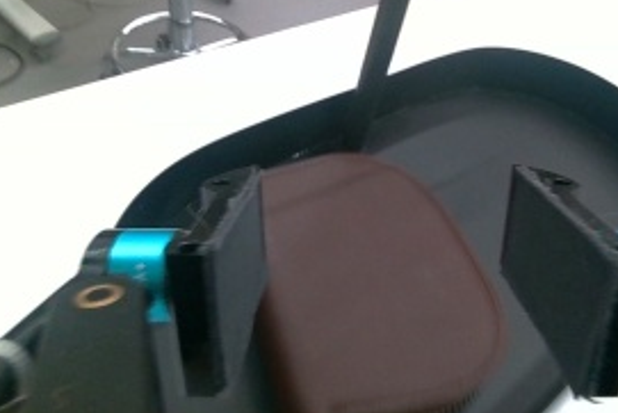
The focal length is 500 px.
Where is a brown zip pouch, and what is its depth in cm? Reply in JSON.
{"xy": [379, 316], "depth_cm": 16.2}
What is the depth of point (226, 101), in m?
0.295
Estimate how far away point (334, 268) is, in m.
0.172
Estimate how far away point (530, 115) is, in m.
0.305
